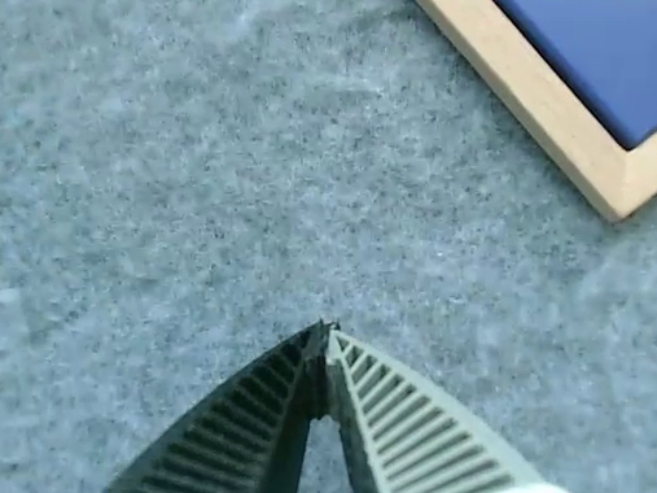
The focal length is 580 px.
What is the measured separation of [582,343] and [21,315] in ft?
0.440

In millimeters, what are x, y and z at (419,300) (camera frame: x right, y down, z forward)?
(21, 12, 132)

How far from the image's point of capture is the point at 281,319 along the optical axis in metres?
0.138

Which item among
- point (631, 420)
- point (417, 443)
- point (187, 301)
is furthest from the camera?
point (187, 301)

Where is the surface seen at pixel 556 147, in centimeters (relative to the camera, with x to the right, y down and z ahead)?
(4.8, -2.1, 12.2)

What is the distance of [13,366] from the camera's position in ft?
0.492

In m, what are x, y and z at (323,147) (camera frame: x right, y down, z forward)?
(-0.001, -0.023, 0.139)

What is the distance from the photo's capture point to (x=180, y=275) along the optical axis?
0.469 ft

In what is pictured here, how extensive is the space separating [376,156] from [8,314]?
0.100 m

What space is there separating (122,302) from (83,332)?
1.2 centimetres

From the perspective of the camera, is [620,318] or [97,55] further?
[97,55]

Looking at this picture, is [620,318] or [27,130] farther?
[27,130]

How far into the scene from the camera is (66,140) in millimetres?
151

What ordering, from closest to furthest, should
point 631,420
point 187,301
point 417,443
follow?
point 417,443 < point 631,420 < point 187,301

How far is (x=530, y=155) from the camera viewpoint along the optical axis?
130 millimetres

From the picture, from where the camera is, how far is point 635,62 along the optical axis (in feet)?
0.389

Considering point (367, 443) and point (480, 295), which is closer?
point (367, 443)

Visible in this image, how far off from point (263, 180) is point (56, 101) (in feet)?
0.191

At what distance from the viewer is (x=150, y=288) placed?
0.474 ft

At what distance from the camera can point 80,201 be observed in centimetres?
14.9

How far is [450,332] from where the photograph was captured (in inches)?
5.13

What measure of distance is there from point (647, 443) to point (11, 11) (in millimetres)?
184
